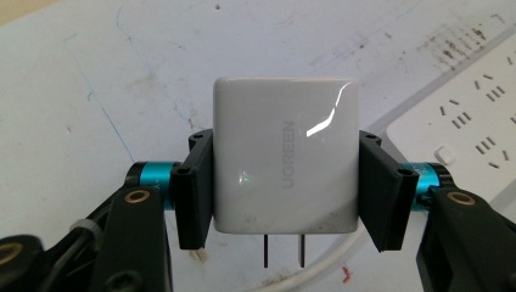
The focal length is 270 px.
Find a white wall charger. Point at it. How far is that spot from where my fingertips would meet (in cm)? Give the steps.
Where the fingertips would meet: at (280, 163), depth ≈ 11.4 cm
White wall charger: at (285, 119), depth ≈ 9.0 cm
Forward = object depth − fingertip depth = 9.0 − 11.4 = -2.4 cm
Right of the fingertips ≈ 0.0 cm
Down from the fingertips ≈ -1.6 cm
Straight-line distance = √(forward² + right² + down²) = √((-2.4)² + 0.0² + (-1.6)²) = 2.9 cm
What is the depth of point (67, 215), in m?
0.20
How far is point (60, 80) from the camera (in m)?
0.24
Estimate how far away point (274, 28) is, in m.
0.26
